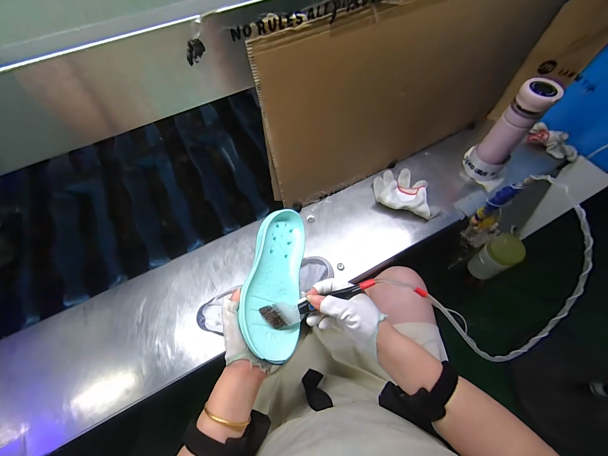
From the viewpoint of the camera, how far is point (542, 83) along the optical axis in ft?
1.612

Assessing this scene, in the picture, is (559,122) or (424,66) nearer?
(424,66)

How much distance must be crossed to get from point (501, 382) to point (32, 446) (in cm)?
138.2

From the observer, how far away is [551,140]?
2.179 feet

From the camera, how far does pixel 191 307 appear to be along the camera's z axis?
54.3 cm

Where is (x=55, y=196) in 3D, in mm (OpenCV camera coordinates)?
(-672, -83, 716)

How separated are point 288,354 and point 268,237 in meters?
0.170

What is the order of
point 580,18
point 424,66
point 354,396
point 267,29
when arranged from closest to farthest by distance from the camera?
point 267,29 → point 354,396 → point 424,66 → point 580,18

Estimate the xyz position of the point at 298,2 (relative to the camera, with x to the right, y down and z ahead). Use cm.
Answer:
(-0.7, -26.5, 31.1)

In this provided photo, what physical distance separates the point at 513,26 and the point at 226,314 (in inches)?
28.86

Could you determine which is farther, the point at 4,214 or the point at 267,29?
the point at 4,214

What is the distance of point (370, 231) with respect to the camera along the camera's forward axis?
619 millimetres

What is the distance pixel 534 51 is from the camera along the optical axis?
597 mm

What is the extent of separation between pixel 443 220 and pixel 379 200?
15.1cm

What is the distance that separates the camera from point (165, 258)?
64.2 cm

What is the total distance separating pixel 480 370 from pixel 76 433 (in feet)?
4.138

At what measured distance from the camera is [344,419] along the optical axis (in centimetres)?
31.8

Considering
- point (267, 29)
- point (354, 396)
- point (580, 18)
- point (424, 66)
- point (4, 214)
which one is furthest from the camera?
point (4, 214)

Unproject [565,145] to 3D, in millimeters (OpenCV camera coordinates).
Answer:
(651, -204, 658)

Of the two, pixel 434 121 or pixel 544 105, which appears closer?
pixel 544 105

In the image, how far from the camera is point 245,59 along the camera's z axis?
32.9cm

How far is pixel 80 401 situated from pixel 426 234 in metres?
0.741

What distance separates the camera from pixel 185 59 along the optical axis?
0.978ft
